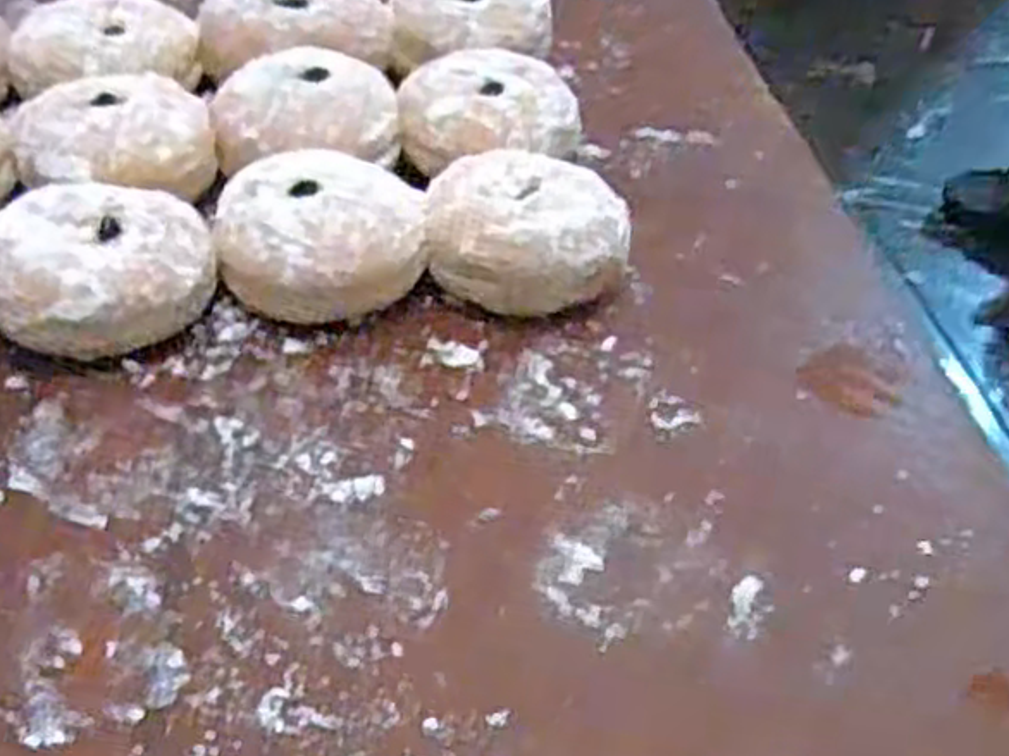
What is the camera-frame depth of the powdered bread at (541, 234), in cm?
51.0
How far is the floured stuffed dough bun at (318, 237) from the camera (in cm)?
49.7
